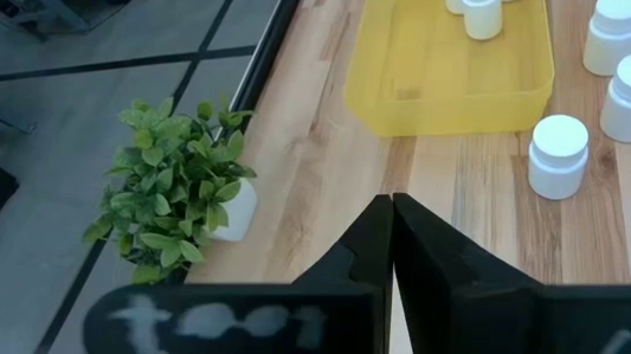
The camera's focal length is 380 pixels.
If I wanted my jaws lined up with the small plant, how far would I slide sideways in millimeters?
left by 163 millimetres
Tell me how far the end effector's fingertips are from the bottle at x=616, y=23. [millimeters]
308 millimetres
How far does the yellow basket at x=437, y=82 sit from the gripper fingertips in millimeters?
337 millimetres
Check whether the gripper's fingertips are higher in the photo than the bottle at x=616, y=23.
no
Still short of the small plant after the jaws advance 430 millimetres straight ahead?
no
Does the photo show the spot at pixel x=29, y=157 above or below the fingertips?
above
